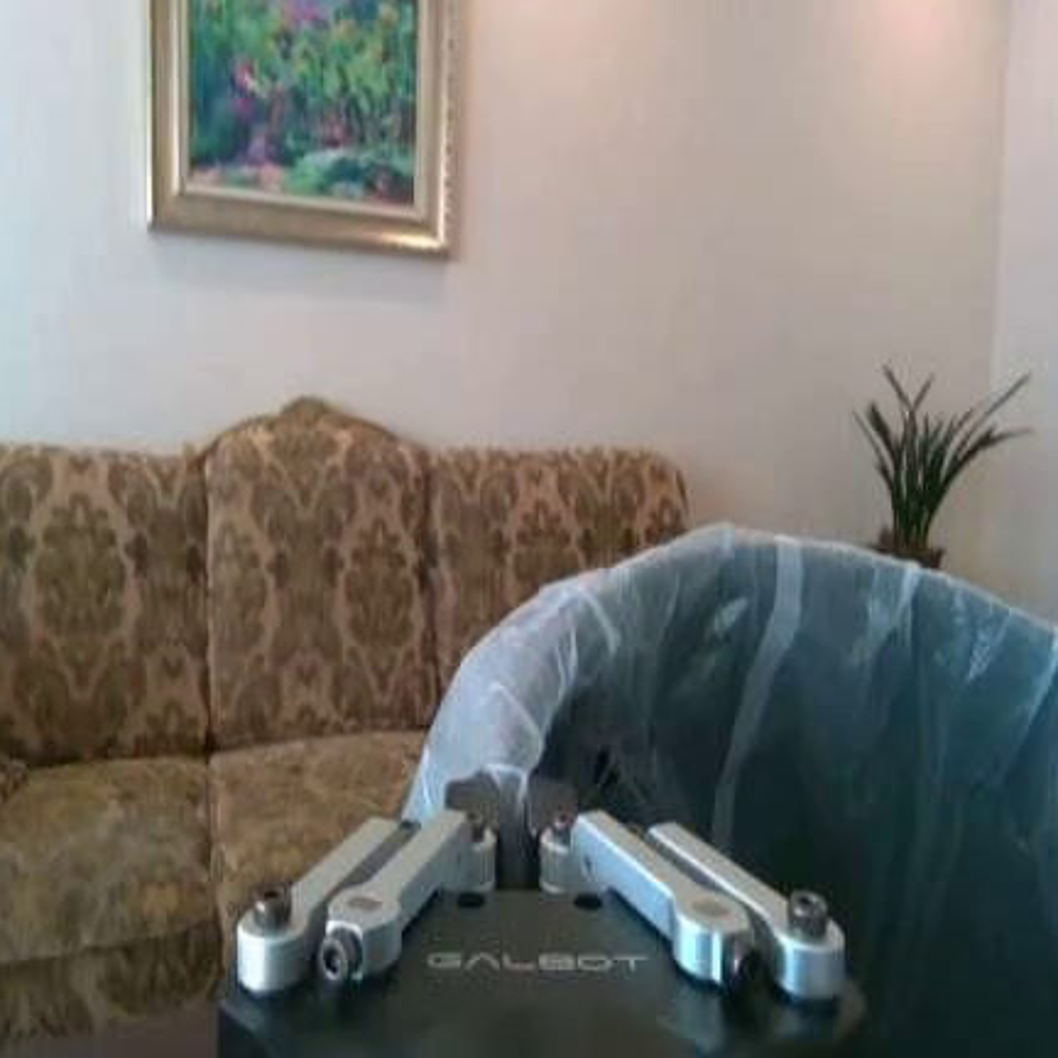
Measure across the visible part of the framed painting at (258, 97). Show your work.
Real size ~ 77.4 cm
Endpoints: (153, 97), (451, 97)
Size in pixels = 451 - 153 = 298 px
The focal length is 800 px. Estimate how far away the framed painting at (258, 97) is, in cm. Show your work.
Distance = focal length * real size / size in pixels = 800 * 77.4 / 298 = 207.8 cm
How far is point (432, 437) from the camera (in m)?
2.252
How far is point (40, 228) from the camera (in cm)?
189.7
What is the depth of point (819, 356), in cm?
271.7
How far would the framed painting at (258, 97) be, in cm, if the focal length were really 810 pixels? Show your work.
Distance = focal length * real size / size in pixels = 810 * 77.4 / 298 = 210.4 cm
